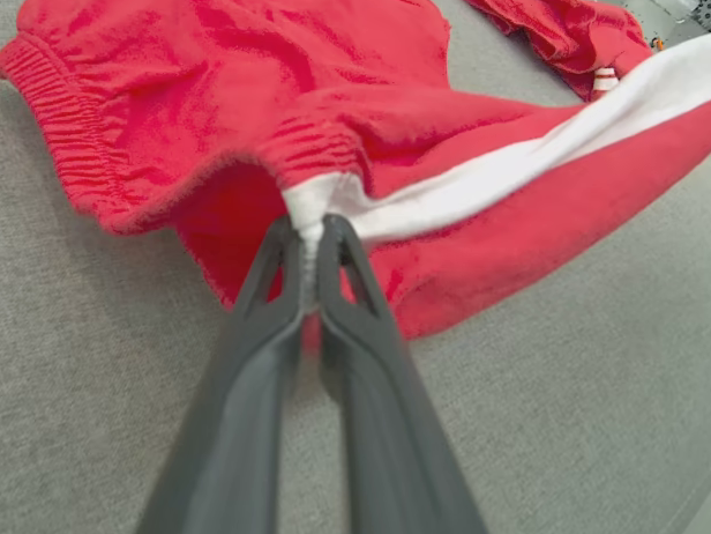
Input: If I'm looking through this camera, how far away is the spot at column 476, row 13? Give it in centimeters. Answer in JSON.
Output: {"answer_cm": 49}
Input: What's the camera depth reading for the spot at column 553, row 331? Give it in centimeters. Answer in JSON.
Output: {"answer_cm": 29}
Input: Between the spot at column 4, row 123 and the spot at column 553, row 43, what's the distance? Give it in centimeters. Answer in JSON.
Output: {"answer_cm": 41}
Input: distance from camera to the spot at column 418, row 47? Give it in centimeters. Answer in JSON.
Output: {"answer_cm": 35}
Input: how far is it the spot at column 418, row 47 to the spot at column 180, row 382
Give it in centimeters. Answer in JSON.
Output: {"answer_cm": 27}
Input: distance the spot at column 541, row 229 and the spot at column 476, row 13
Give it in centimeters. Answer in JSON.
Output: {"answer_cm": 39}
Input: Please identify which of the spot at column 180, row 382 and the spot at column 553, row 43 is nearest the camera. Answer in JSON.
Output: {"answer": "spot at column 180, row 382"}
